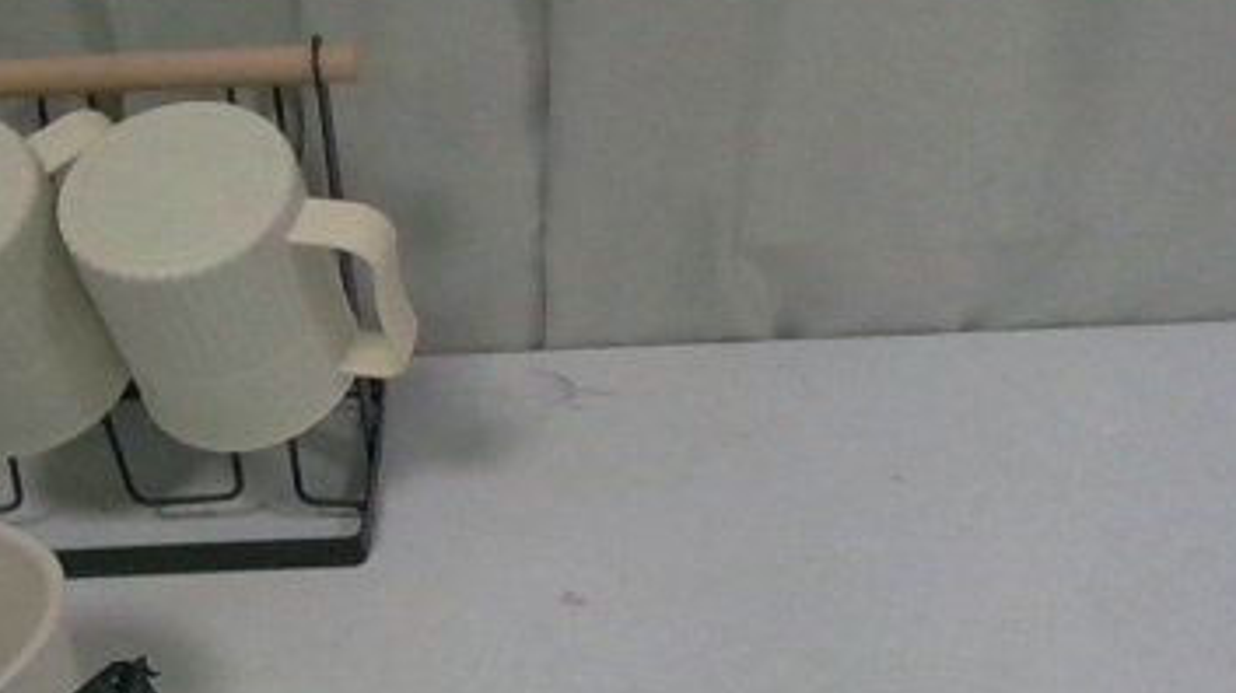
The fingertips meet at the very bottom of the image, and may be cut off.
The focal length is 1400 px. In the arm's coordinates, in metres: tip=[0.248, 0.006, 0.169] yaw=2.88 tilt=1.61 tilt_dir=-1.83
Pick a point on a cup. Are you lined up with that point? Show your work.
Cup: at (197, 236)
Spot straight below the gripper: below the image
Offset right in the image: about -0.119 m
Offset up in the image: about 0.307 m
Image right, in the arm's axes = (cos(yaw), sin(yaw)) = (cos(2.88), sin(2.88)) = (-0.966, 0.259)
Image up, in the arm's axes = (-sin(yaw), cos(yaw)) = (-0.259, -0.966)
Move = offset right * image right + offset up * image up = -0.119 * (-0.966, 0.259) + 0.307 * (-0.259, -0.966) = (0.035, -0.327) m
Target = tip + move = (0.248, 0.006) + (0.035, -0.327) = (0.283, -0.321) m
Length of the move = sqrt(0.035^2 + (-0.327)^2) = 0.329 m
Lined up (within 0.02 m)? 0.329 >= 0.02, so no
